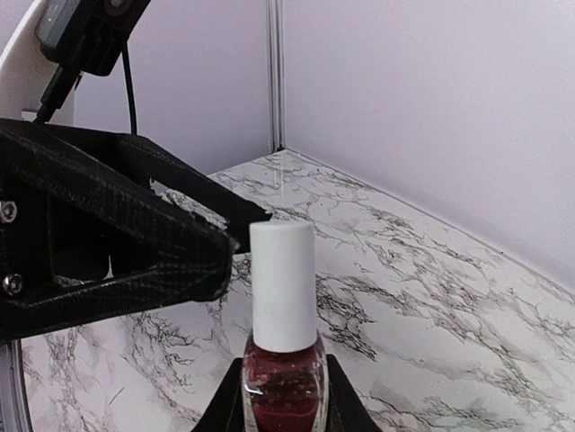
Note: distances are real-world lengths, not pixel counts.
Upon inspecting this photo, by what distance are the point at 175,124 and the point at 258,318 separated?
70.6 cm

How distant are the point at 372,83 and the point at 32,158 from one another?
25.31 inches

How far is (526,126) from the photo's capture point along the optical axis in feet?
1.23

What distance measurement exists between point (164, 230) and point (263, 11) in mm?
829

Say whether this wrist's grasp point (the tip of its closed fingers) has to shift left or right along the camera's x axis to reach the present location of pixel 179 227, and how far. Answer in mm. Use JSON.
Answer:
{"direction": "left", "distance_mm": 25}

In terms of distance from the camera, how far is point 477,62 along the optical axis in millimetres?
404

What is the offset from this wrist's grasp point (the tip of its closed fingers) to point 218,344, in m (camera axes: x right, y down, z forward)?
(-0.073, 0.101, 0.245)

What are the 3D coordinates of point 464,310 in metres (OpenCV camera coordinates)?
(0.252, 0.131, 0.358)

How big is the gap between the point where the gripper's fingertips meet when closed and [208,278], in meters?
0.04

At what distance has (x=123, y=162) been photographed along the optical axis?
0.418 feet

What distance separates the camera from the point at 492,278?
0.40 m

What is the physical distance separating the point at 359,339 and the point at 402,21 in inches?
21.63

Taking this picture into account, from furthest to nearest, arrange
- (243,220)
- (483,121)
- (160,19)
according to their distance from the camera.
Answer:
(160,19) → (483,121) → (243,220)

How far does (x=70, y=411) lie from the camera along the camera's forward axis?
242mm

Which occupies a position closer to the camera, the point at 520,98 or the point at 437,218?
the point at 520,98

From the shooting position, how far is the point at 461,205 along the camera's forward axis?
20.67 inches

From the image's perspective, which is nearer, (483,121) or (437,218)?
(483,121)

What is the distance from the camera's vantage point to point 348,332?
0.35 meters

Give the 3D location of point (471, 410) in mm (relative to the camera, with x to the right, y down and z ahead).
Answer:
(204, 210, 240)

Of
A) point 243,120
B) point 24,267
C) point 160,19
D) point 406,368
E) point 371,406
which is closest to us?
point 24,267

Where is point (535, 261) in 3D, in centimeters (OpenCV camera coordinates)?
(45.8, 8.5, 41.8)

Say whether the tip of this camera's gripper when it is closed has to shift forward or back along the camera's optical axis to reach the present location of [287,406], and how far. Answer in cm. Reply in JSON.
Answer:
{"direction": "back", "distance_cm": 3.1}

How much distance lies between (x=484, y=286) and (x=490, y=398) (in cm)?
18.7

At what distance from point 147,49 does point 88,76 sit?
5.58 inches

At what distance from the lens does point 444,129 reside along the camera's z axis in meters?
0.50

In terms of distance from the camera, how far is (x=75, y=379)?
0.28m
